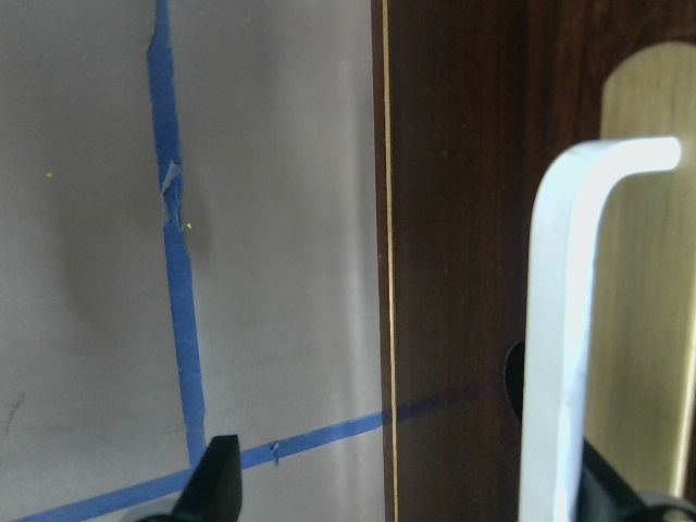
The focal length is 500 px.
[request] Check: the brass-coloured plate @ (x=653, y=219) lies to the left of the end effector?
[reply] No.
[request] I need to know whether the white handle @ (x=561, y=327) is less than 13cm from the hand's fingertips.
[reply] Yes.
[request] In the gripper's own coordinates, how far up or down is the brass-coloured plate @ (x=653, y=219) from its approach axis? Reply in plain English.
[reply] Looking through the wrist camera, the vertical separation between the gripper's forward line and the brass-coloured plate @ (x=653, y=219) is 7.2cm up.
